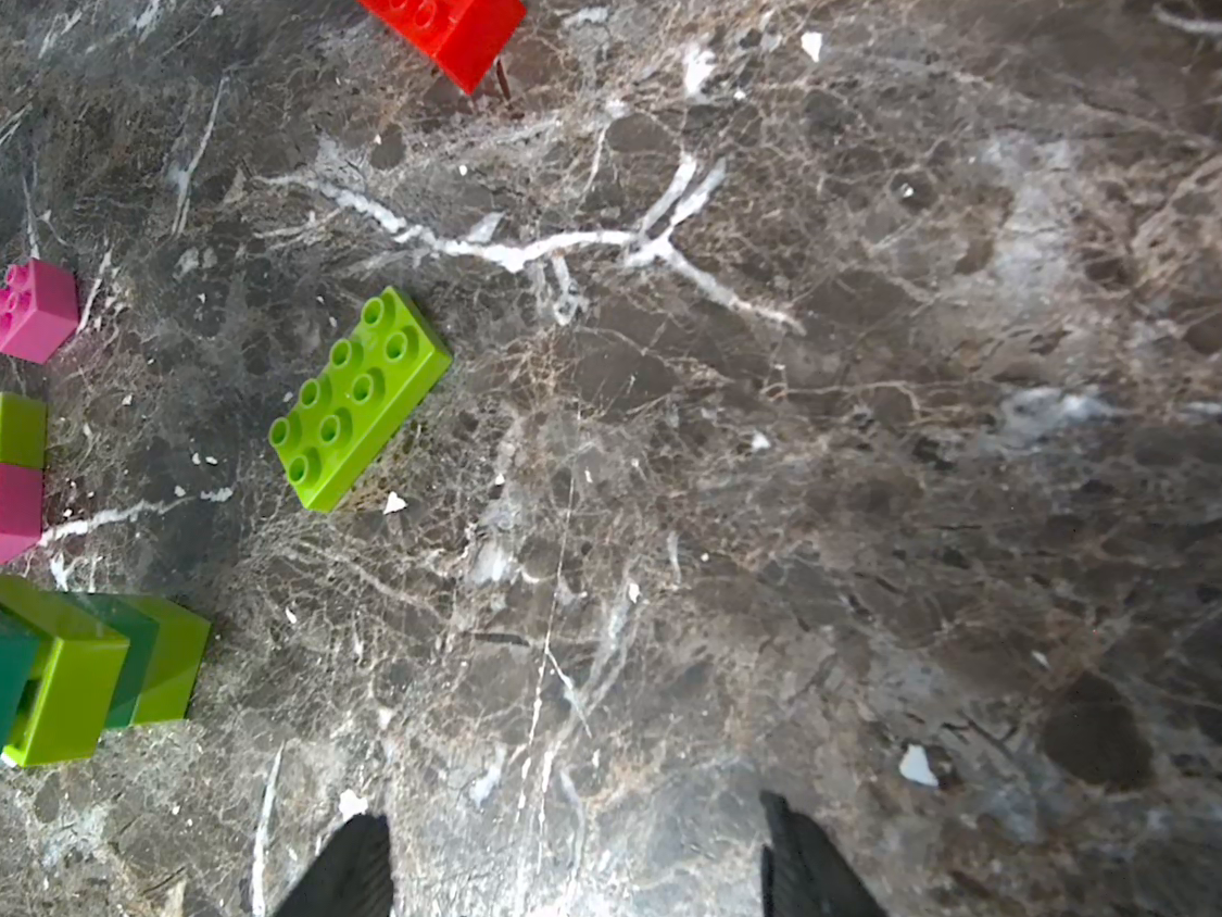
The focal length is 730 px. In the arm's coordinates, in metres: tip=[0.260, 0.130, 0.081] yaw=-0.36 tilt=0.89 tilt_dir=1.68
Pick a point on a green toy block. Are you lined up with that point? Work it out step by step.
Green toy block: pixel (64, 692)
Going straight down, the gripper lands at: (740, 778)
Gap right in the image ~ -0.169 m
Gap up in the image ~ 0.013 m
Image right, in the arm's axes = (cos(yaw), sin(yaw)) = (cos(-0.36), sin(-0.36)) = (0.936, -0.352)
Image up, in the arm's axes = (-sin(yaw), cos(yaw)) = (0.352, 0.936)
Move = gap right * image right + gap up * image up = -0.169 * (0.936, -0.352) + 0.013 * (0.352, 0.936) = (-0.154, 0.072) m
Goal = tip + move = (0.260, 0.130) + (-0.154, 0.072) = (0.106, 0.202) m
Distance to move = sqrt((-0.154)**2 + 0.072**2) = 0.170 m
Lined up (within 0.02 m)? 0.170 >= 0.02, so no
